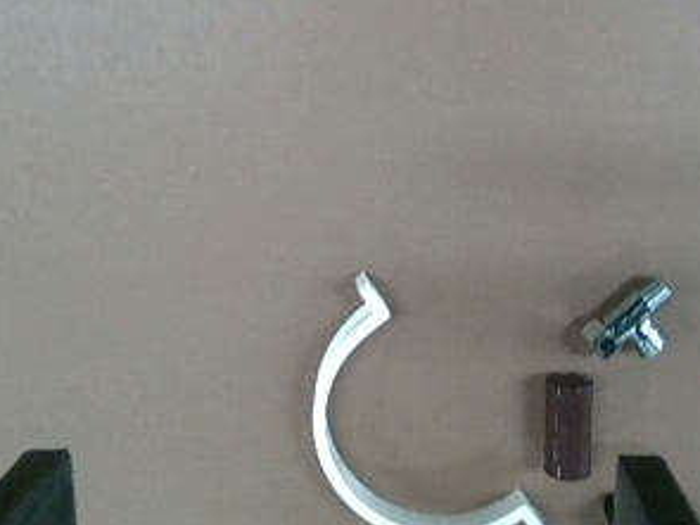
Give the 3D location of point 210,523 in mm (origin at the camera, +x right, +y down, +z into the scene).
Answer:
(-88, 164, 612)

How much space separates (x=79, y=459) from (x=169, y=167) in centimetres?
19.4

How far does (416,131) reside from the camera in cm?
55.7

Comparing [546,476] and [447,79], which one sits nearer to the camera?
[447,79]

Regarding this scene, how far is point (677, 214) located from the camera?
56.9 centimetres

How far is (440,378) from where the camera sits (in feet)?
1.94

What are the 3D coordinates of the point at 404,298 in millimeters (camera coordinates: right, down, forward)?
(35, 21, 580)

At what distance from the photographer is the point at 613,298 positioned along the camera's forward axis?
581mm

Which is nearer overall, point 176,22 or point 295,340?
point 176,22

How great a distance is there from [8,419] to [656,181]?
43.0cm

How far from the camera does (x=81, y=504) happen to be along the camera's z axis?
0.61 meters

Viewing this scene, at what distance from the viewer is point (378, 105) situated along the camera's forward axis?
0.55 m

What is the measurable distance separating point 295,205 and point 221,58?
0.10 meters

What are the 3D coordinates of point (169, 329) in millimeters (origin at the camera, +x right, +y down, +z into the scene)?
(-111, 40, 583)

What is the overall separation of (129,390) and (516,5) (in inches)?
13.25

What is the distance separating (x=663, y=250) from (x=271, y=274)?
0.25m

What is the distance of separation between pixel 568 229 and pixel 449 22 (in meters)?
0.15

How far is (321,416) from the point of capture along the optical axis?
1.882 feet

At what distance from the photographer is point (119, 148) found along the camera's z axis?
0.56 metres

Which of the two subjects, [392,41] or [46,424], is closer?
[392,41]

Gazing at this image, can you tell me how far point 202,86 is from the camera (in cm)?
55.0
